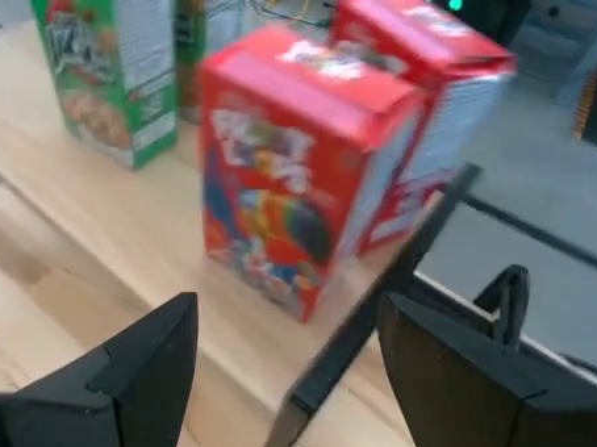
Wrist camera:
the green cereal box near (108, 37) camera distance:
21.8 cm.
TCP vertical move in camera frame for the green cereal box near (108, 37):
Up.
lateral correction for the green cereal box near (108, 37):
Left.
